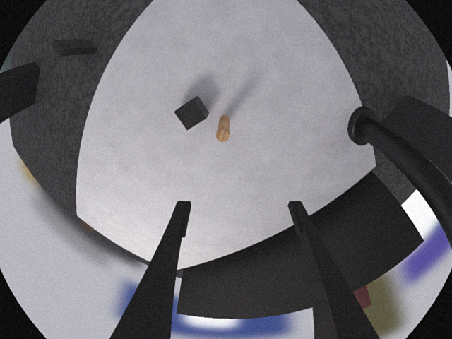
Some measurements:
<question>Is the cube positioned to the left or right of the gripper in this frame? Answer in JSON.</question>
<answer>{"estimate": "left"}</answer>
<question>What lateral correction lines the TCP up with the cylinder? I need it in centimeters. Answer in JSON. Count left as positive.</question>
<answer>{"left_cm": 1.4}</answer>
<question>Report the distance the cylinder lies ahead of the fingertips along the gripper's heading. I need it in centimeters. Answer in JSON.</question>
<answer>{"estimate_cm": 12.3}</answer>
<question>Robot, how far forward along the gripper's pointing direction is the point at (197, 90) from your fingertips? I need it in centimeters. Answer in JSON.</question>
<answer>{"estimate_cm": 19.9}</answer>
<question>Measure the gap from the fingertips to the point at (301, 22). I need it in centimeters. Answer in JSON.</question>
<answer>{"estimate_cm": 29.5}</answer>
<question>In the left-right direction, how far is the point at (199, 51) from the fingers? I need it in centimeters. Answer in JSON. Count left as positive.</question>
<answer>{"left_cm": 5.4}</answer>
